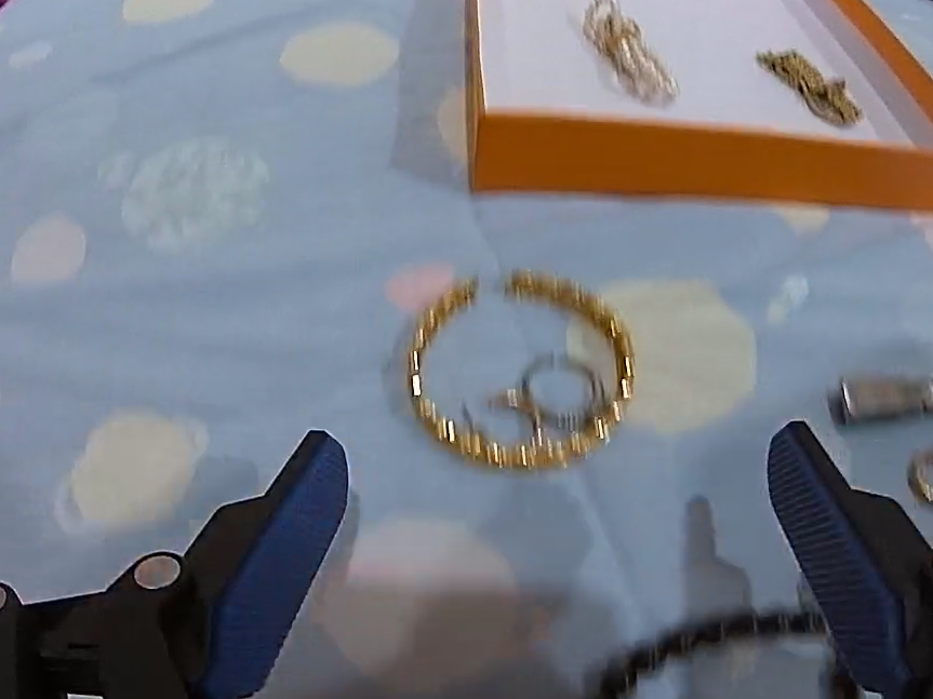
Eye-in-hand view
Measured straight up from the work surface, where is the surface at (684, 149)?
2.1 centimetres
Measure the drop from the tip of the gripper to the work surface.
2.9 centimetres
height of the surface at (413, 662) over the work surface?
0.0 centimetres
